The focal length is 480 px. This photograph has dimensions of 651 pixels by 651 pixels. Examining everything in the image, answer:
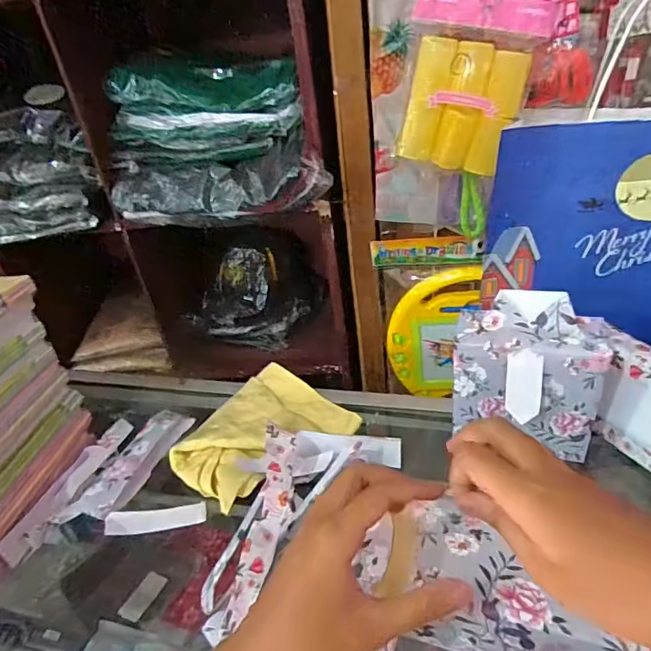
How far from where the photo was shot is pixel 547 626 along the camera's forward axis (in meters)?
0.307

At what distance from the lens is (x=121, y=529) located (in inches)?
18.50

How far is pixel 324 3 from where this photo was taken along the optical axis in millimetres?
588

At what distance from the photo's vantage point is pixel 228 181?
0.700 m

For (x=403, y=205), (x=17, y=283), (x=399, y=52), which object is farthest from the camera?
(x=403, y=205)

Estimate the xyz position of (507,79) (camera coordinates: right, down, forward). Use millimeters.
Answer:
(198, -267, 522)

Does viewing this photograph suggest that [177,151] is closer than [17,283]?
No

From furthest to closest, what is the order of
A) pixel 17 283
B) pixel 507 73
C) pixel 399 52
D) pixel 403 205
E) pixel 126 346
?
pixel 126 346
pixel 403 205
pixel 399 52
pixel 507 73
pixel 17 283

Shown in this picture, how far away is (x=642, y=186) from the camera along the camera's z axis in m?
0.508

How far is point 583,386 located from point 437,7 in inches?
16.39

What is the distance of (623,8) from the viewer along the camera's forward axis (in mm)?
494

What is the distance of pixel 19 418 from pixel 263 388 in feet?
0.891

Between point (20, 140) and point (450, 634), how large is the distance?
0.907m

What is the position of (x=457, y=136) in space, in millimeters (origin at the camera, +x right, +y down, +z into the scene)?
(151, -216, 548)

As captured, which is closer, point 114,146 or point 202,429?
point 202,429

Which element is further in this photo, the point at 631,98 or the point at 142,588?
the point at 142,588

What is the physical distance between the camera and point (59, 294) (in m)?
0.915

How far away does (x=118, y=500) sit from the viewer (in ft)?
1.684

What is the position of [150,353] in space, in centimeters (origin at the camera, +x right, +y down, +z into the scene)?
(-36.2, 5.7, 99.5)

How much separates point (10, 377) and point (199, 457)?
206 millimetres

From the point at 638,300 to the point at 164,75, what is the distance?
723mm

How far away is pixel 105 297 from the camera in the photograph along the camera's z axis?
0.977 meters

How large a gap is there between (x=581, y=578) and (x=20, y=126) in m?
0.945
